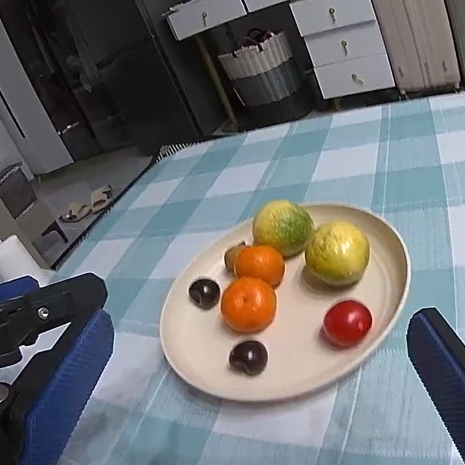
### the red tomato at (348, 321), width
Answer in centimeters. A rough figure will do.
approx. 3 cm

### In terms of depth, which comes first from the camera: the red tomato at (348, 321) or the fruit plate at (198, 341)?
the red tomato

